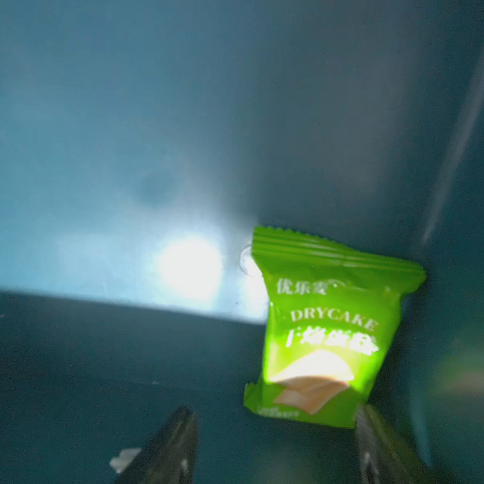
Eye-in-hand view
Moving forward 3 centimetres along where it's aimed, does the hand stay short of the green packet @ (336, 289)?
no
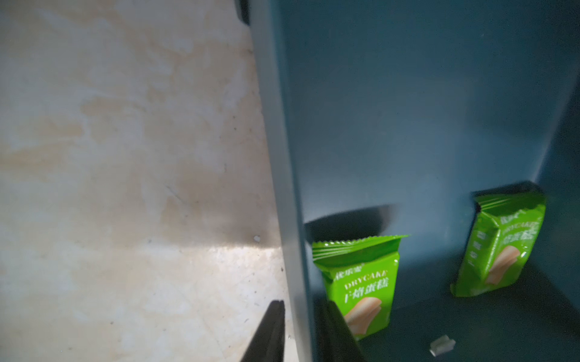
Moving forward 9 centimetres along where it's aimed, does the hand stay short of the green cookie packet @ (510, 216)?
no
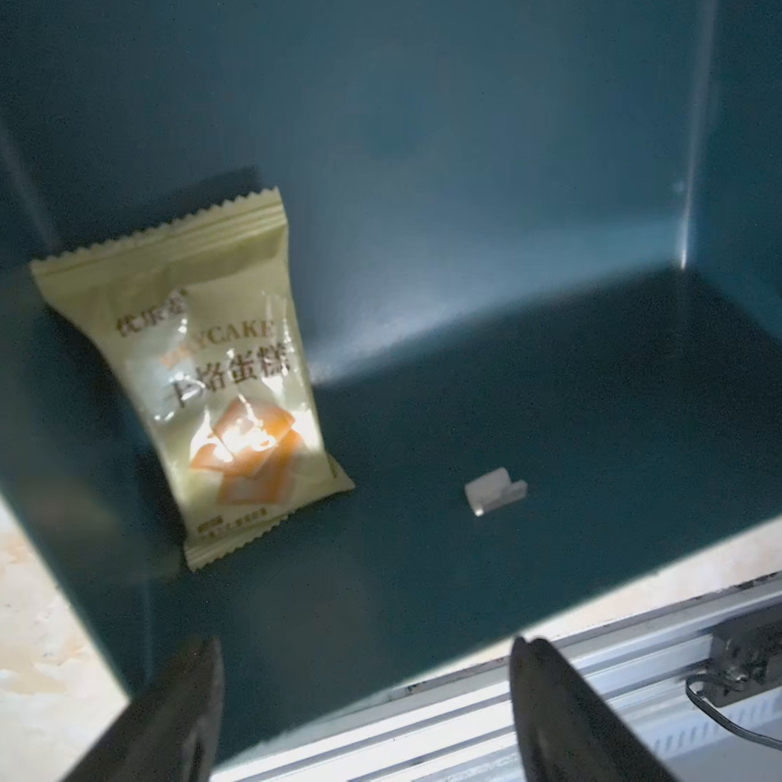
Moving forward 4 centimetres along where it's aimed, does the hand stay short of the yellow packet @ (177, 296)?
yes
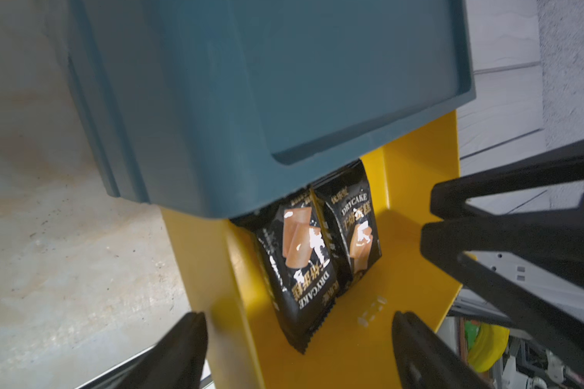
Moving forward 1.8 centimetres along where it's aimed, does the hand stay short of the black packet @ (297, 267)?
yes
